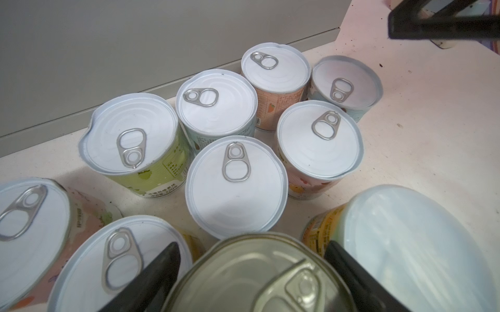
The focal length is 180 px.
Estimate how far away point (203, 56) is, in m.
0.219
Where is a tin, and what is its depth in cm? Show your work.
Pixel: (346, 83)
Edges: (312, 70), (378, 101)
Span in pixels = sqrt((378 - 312)^2 + (101 - 70)^2) = 73 px
Actual span: about 7.2 cm
Depth = focal length * actual span / span in pixels = 180 * 7.2 / 73 = 17.8 cm
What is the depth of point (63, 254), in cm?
10.7
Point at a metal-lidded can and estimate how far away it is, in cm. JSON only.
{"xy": [132, 145], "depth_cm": 13.8}
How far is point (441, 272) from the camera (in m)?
0.090
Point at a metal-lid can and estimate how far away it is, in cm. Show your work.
Pixel: (237, 174)
Edges: (185, 194), (286, 176)
Span in pixels = sqrt((286 - 185)^2 + (194 - 176)^2) = 103 px
Actual span: about 7.5 cm
Depth = focal length * actual span / span in pixels = 180 * 7.5 / 103 = 13.1 cm
